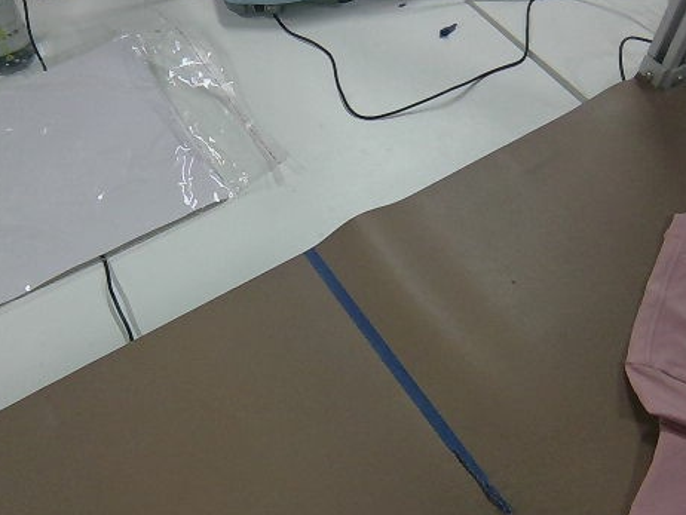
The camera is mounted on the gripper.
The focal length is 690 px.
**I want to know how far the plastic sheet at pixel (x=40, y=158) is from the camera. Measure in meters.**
0.755 m

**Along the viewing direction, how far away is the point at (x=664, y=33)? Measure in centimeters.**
63.2 cm

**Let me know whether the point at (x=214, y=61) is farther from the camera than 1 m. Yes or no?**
No

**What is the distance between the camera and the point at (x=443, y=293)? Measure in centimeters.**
54.5 cm

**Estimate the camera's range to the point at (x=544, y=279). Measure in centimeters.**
55.1 cm

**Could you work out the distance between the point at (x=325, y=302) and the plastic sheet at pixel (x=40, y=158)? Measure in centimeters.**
40.9 cm

